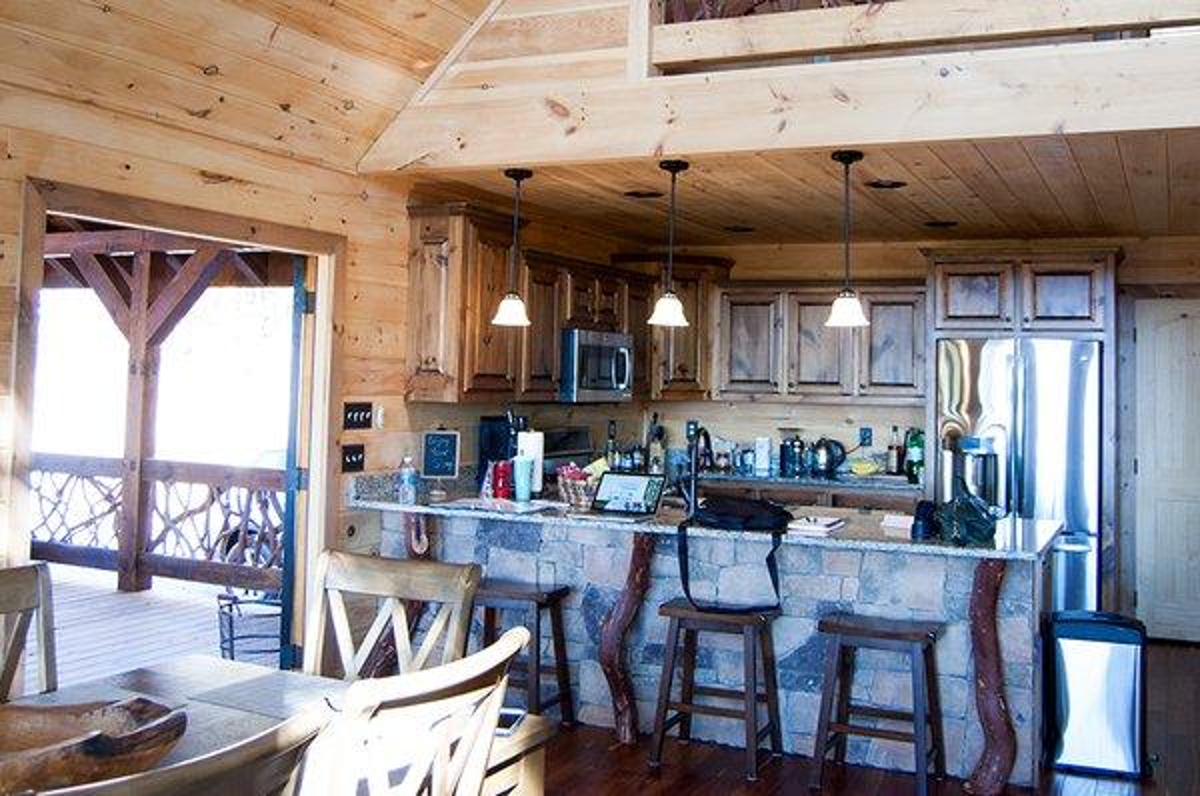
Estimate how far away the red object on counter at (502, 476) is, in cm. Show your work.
Edge pixels: (503, 459), (502, 499)
Physical size: about 19.0 cm
Apparent size = sqrt((503 - 502)^2 + (499 - 459)^2) = 40 px
Focal length: about 1080 px
Depth = focal length * physical size / apparent size = 1080 * 19.0 / 40 = 513.0 cm
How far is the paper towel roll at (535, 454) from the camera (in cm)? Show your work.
Edge pixels: (532, 430), (532, 493)
Physical size: about 30.2 cm
Apparent size = 493 - 430 = 63 px
Depth = focal length * physical size / apparent size = 1080 * 30.2 / 63 = 517.7 cm
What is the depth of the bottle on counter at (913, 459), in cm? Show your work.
Edge pixels: (914, 427), (914, 484)
Physical size: about 35.3 cm
Apparent size = 484 - 427 = 57 px
Depth = focal length * physical size / apparent size = 1080 * 35.3 / 57 = 668.8 cm
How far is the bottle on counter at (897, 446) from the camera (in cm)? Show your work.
Edge pixels: (898, 425), (894, 474)
Physical size: about 31.3 cm
Apparent size = sqrt((898 - 894)^2 + (474 - 425)^2) = 49 px
Depth = focal length * physical size / apparent size = 1080 * 31.3 / 49 = 689.9 cm
